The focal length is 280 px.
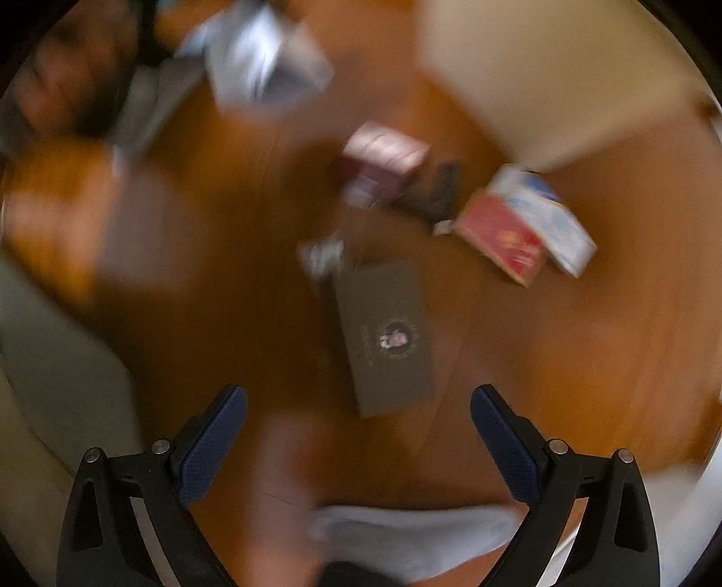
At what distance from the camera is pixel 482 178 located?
0.25 m

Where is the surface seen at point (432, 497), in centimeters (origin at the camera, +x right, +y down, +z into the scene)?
(9.7, 24.9, 29.6)

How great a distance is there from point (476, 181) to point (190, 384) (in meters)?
0.42

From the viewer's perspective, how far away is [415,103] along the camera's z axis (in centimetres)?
24.5

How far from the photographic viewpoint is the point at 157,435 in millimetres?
337

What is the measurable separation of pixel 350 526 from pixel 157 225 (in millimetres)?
467

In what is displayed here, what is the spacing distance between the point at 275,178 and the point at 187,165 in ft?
0.47

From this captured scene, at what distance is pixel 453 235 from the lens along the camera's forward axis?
0.852 feet

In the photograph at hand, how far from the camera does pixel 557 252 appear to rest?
0.778 ft

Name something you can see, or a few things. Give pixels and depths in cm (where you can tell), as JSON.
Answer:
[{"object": "red box", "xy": [501, 235], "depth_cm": 24.0}, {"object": "flat dark brown box", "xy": [384, 334]}, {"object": "small crumpled wrapper", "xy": [323, 255], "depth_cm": 27.6}, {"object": "pink box", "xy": [384, 156], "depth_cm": 22.3}]

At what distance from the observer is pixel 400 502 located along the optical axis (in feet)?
0.99

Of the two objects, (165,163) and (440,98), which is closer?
(440,98)

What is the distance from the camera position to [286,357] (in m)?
0.29

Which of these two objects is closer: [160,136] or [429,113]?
[429,113]

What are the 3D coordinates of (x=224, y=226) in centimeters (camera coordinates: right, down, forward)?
(-15.5, -9.4, 28.5)

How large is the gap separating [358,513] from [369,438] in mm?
108

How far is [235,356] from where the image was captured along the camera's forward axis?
0.30 metres
